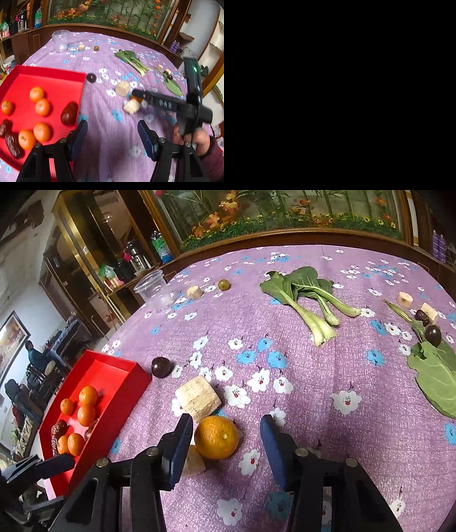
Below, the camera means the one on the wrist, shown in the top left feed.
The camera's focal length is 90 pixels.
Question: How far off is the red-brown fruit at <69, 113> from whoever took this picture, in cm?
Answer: I'd say 14.2 cm.

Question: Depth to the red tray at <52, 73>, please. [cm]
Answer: 20.3 cm, roughly.

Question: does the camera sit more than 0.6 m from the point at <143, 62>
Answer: nope

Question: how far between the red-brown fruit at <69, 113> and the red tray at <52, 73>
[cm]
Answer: Just about 13.3 cm.

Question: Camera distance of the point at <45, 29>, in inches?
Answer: Its depth is about 33.5 in.

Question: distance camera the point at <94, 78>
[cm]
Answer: 24.5 cm or so.

